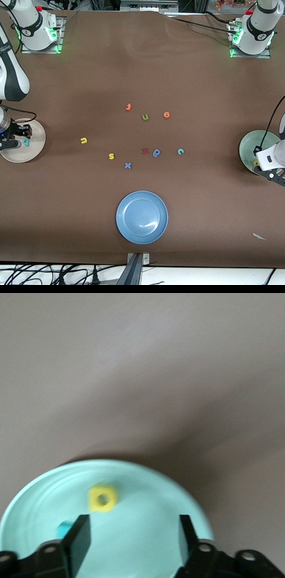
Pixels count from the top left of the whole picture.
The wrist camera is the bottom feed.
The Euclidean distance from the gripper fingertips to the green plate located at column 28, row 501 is 10.6cm.
